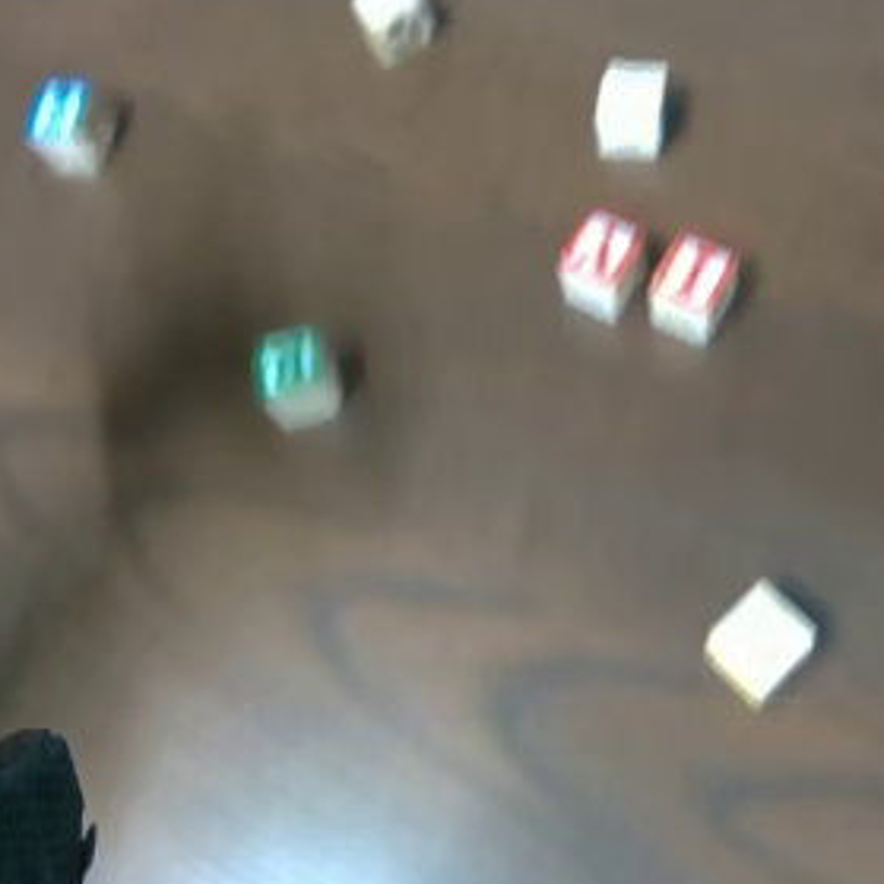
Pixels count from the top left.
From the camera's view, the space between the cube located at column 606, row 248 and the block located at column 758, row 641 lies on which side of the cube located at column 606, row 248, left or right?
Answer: Right
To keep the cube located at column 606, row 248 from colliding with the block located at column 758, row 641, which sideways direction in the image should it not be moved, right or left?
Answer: Right
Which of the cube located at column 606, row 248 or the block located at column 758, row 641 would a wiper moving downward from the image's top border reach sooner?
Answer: The cube
